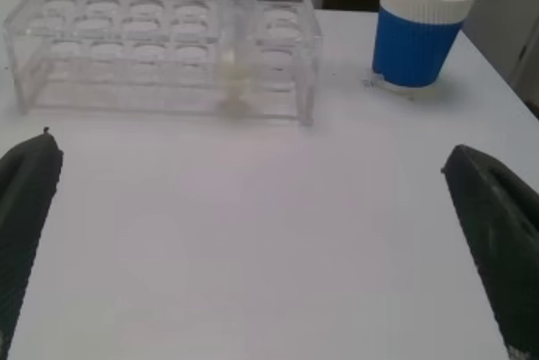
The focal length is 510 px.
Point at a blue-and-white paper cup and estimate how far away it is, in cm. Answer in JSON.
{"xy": [424, 11], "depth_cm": 40.4}
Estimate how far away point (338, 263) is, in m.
0.30
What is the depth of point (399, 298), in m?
0.28
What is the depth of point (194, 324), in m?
0.27
